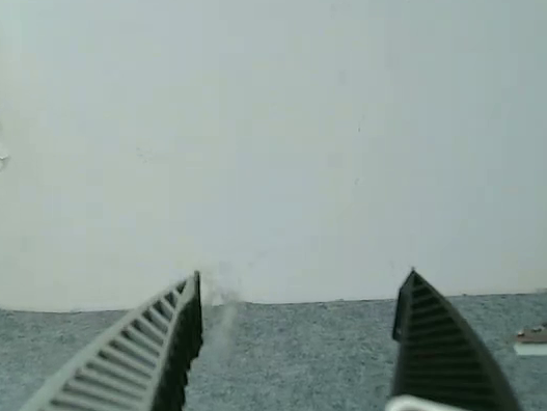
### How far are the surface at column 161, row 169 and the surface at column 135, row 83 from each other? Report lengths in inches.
3.5

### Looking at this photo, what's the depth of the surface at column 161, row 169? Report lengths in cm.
47.9

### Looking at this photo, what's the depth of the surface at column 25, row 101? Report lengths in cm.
46.8

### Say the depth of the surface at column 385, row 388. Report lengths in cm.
36.6

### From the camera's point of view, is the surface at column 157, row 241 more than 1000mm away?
No.

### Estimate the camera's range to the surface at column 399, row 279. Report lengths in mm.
493

